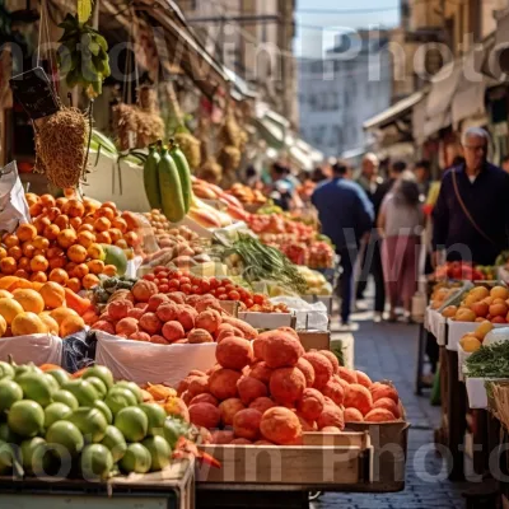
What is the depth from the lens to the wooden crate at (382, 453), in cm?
482.8
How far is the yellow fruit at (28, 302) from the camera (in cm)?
609.0
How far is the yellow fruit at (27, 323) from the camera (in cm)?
579.3
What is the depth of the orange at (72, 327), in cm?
604.3
